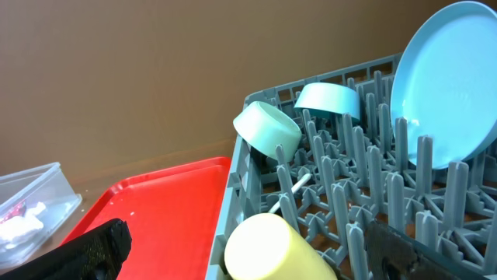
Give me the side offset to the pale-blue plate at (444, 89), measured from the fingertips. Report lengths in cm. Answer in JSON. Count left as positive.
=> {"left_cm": -25}
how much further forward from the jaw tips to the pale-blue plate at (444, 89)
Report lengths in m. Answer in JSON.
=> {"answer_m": 0.24}
